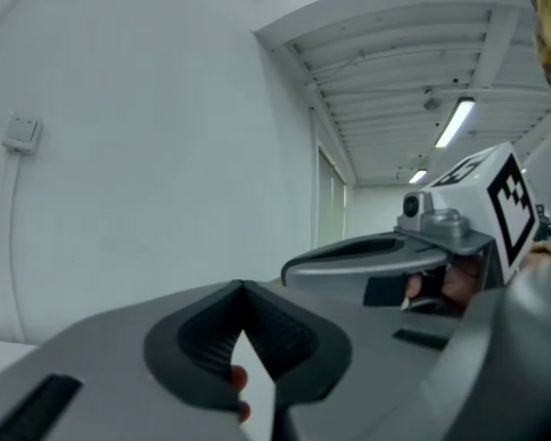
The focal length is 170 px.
How far away from the viewer does the spot at pixel (191,138) sit? -> The camera is 0.53 metres from the spot at pixel (191,138).
Now find how far the spot at pixel (385,84) is from the spot at pixel (138,296). -> Just about 2.64 metres.
i need the depth for the spot at pixel (307,100) -> The depth is 1.65 metres.
What's the distance from my viewpoint to the spot at pixel (376,153)? -> The depth is 3.29 metres.
From where the camera sits, does the spot at pixel (138,296) lie nearer than the spot at pixel (385,84)? -> yep
How far does the spot at pixel (383,129) lie from the point of view of this shot? -> About 2.42 metres.
